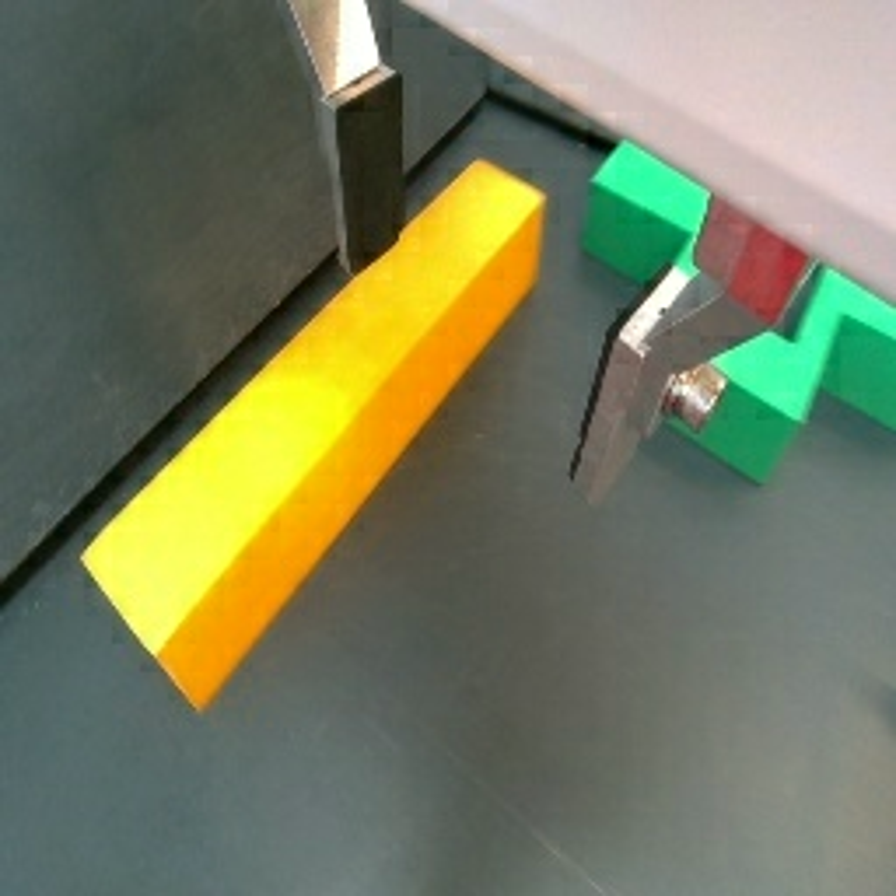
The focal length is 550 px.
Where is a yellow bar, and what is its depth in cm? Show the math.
Location: (323, 439)
Edge pixels: (135, 636), (541, 230)
Size in the image = sqrt((541 - 135)^2 + (636 - 230)^2) = 574 px
True size ≈ 19.8 cm
Depth = focal length * true size / size in the image = 550 * 19.8 / 574 = 19.0 cm
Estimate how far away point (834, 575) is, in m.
0.194
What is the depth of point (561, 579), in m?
0.194
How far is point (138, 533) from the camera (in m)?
0.162
